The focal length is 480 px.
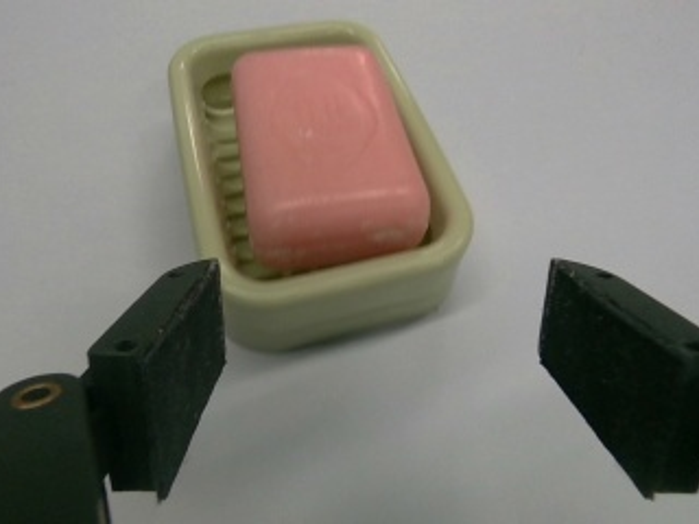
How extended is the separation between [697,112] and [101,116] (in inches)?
10.77

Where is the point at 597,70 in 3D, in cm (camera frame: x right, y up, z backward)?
(12.3, 9.5, -23.9)

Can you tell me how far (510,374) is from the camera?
156 millimetres

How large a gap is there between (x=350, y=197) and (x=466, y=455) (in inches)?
3.29

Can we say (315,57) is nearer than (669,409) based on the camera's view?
No

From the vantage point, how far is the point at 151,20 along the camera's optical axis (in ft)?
0.776

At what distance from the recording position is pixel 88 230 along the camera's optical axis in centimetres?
17.2

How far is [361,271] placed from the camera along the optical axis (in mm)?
134

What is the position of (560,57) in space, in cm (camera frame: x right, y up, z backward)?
(10.6, 10.3, -24.2)

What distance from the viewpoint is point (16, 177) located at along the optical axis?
182mm

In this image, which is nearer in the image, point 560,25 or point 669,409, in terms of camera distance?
point 669,409

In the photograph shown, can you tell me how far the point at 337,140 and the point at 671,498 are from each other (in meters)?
0.141

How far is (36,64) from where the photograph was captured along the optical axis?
0.216 meters

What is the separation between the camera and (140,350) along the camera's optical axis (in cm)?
6.5

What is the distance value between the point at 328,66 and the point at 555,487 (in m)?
0.150

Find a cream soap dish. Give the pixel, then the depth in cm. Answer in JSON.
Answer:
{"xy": [350, 298], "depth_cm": 13.8}

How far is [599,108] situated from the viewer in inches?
8.85
